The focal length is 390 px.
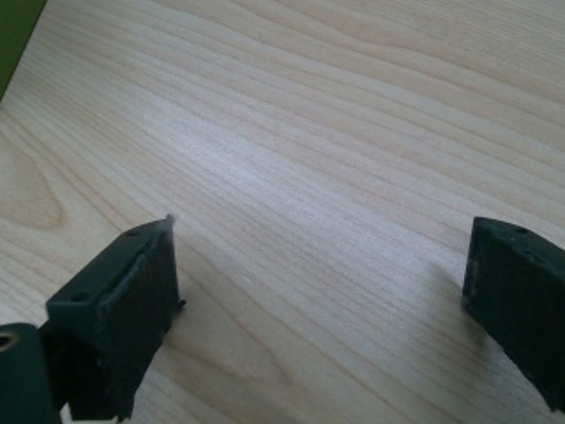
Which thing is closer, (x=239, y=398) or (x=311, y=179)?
(x=239, y=398)

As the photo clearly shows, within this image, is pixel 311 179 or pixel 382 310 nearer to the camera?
pixel 382 310

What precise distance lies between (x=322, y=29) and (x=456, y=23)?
2.54 inches

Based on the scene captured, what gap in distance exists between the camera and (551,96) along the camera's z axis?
15.8 centimetres

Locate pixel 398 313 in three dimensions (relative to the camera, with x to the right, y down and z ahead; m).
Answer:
(0.036, 0.032, 0.119)

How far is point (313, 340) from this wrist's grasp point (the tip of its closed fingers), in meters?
0.033

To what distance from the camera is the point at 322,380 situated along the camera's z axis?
0.111 metres

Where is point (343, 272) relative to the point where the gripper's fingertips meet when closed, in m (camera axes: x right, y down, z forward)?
(0.009, 0.014, 0.013)

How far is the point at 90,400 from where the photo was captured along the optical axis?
0.209 feet

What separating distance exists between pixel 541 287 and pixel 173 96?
147 millimetres

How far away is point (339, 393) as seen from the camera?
10.9cm

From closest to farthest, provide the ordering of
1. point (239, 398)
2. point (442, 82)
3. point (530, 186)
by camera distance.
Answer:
point (239, 398) < point (530, 186) < point (442, 82)

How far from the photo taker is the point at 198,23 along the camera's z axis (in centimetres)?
18.5

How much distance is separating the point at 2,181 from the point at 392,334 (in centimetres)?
15.1

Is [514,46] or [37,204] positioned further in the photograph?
[514,46]

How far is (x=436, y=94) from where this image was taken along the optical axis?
160 millimetres

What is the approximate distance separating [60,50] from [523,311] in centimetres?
20.7

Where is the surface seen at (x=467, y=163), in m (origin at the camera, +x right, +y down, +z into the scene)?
(0.070, -0.018, 0.144)

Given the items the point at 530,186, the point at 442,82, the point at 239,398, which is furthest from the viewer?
the point at 442,82

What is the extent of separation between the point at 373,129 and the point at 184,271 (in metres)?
0.090

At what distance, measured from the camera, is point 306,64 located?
17.1 centimetres

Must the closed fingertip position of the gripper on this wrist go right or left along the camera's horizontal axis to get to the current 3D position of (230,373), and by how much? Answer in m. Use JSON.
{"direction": "left", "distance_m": 0.026}

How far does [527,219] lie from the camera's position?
13.2 centimetres

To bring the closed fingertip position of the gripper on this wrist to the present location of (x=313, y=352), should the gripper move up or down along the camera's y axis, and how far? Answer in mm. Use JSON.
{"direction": "down", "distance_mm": 36}

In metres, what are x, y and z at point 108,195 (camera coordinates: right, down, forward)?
(-0.064, -0.006, 0.142)

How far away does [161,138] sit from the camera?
0.154m

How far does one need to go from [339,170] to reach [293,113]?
3.3 cm
